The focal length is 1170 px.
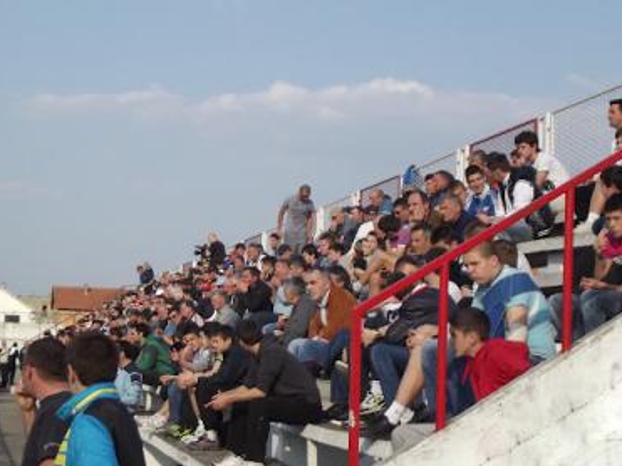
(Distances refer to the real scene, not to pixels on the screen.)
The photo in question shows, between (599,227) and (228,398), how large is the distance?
3.29m

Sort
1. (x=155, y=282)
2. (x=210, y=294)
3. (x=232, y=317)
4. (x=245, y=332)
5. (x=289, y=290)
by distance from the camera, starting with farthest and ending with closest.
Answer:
(x=155, y=282) → (x=210, y=294) → (x=232, y=317) → (x=289, y=290) → (x=245, y=332)

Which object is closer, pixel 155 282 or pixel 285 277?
pixel 285 277

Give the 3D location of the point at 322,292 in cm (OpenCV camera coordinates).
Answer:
(12, 59, 1163)

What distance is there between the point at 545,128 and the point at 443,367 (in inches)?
345

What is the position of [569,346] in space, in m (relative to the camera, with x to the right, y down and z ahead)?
(1.36, 0.60, 6.17)

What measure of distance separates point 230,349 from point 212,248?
15.2 m

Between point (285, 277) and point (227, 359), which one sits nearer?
point (227, 359)

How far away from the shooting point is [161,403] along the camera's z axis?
55.0 feet

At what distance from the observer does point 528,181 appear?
11756 mm

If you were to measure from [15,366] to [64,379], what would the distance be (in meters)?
49.9

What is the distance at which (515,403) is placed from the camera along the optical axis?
602 centimetres

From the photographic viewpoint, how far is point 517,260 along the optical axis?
25.4ft

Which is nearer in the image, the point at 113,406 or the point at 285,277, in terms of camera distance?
the point at 113,406

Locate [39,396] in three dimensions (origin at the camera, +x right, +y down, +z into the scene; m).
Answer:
(-1.25, 0.75, 5.32)

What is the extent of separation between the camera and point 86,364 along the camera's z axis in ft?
16.3

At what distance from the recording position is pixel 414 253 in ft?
36.2

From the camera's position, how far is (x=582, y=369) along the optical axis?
608 cm

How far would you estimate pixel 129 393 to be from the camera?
15916 millimetres

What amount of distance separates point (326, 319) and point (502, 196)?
232 cm

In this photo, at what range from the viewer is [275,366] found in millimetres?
8960

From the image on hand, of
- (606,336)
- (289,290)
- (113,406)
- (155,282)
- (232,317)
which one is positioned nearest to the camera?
(113,406)

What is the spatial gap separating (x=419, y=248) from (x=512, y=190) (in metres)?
1.55
